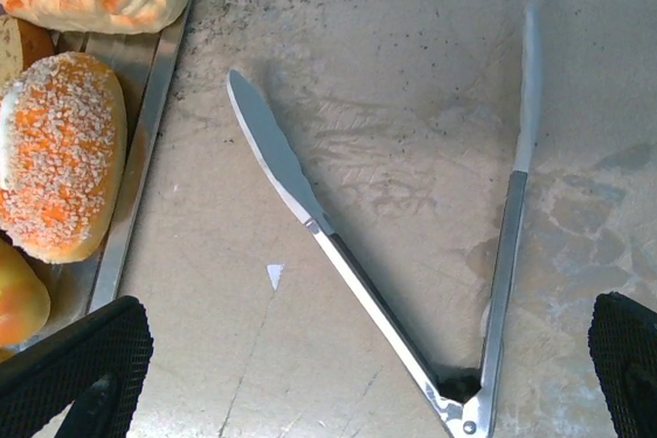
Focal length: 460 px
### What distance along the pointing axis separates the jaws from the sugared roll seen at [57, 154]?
12.2 centimetres.

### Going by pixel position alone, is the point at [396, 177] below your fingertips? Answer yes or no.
No.

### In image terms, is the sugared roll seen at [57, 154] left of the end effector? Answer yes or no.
Yes.

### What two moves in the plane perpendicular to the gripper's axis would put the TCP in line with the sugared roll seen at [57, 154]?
14.8 centimetres to the left and 2.4 centimetres down.

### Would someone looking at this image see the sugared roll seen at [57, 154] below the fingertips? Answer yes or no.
No.

